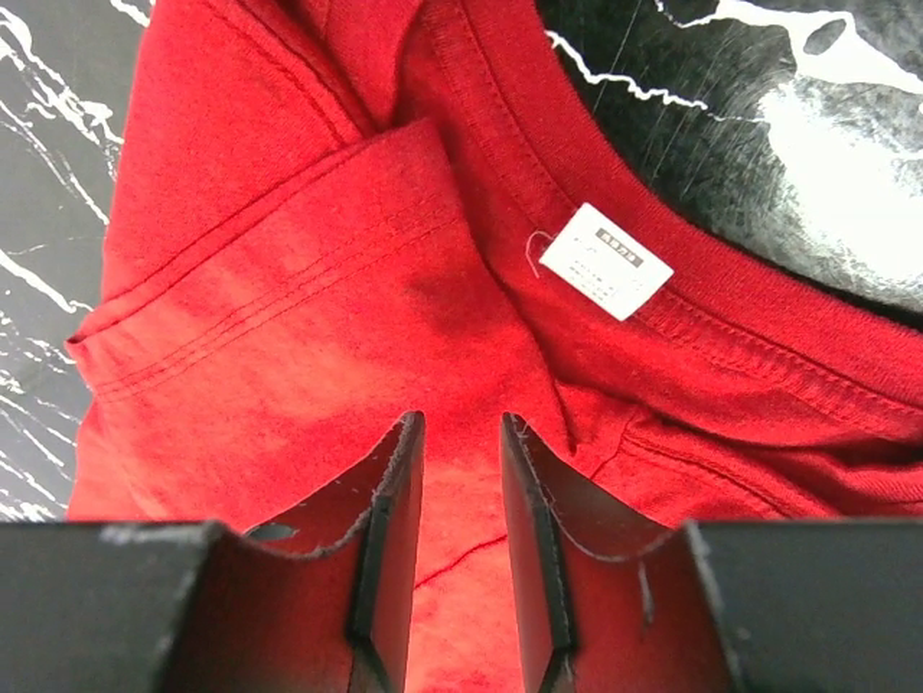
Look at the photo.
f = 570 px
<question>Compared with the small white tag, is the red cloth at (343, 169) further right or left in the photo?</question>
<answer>left</answer>
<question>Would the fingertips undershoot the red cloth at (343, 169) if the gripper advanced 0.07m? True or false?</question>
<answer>false</answer>
